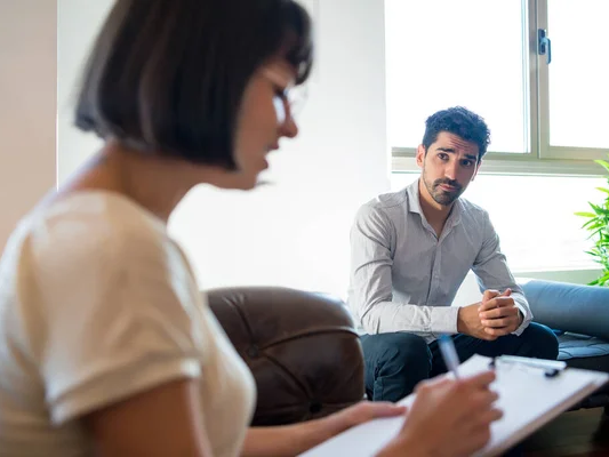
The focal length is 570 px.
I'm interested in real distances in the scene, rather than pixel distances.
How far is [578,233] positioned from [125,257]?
349 cm

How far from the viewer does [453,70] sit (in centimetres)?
304

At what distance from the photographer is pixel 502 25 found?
3.19 m

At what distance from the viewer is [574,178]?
3472 mm

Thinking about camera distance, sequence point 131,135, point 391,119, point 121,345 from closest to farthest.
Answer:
point 121,345 → point 131,135 → point 391,119

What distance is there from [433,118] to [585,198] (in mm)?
1853

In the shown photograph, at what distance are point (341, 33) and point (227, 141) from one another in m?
2.07

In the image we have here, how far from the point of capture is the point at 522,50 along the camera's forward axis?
3.24 metres

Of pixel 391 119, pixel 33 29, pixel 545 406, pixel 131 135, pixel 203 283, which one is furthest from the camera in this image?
pixel 391 119

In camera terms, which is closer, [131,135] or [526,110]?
[131,135]

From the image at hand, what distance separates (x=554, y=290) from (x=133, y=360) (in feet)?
7.89

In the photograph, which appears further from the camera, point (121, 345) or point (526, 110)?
point (526, 110)

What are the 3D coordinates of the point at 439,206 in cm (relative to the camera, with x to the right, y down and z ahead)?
(50, -8, 211)

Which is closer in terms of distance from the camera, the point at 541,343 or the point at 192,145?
the point at 192,145

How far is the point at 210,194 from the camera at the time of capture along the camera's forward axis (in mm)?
2224

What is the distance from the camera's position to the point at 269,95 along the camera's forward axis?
1.90 ft

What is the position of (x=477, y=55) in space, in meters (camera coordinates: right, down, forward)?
(0.95, -0.95, 3.13)

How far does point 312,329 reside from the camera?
3.58 ft

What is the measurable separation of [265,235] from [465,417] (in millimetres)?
1759

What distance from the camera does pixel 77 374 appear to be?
408mm

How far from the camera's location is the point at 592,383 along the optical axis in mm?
725

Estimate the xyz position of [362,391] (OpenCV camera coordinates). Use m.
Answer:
(0.11, 0.32, 1.12)

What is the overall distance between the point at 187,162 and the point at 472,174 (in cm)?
171
